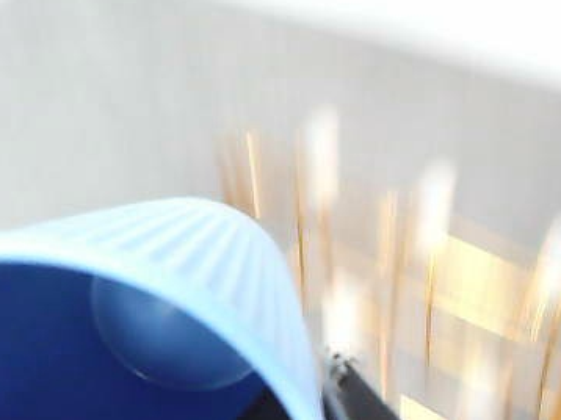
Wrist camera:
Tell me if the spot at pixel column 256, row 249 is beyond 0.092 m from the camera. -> yes
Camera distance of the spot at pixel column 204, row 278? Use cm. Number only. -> 10.9
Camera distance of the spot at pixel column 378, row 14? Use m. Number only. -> 0.817
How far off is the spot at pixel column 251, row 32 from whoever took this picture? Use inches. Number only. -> 32.2
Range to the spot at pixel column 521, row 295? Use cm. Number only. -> 55.3
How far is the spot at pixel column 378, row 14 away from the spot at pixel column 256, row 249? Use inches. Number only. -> 26.4
